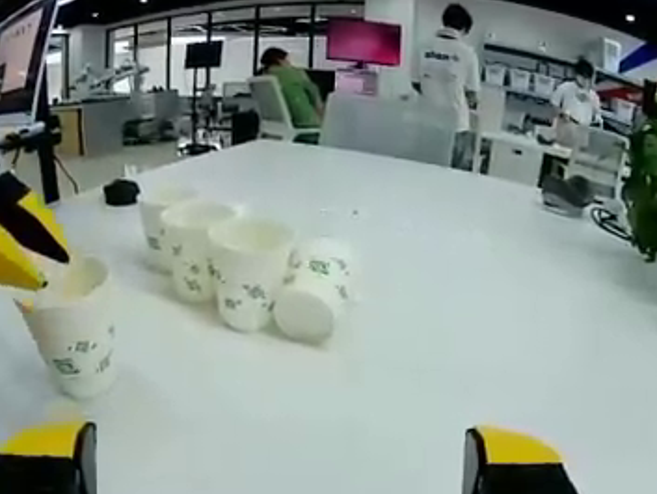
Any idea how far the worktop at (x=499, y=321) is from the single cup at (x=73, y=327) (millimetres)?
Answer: 395
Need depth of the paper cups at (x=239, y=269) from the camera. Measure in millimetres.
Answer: 308
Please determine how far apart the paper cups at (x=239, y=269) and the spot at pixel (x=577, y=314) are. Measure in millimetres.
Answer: 408
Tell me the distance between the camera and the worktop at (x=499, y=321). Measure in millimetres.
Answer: 395
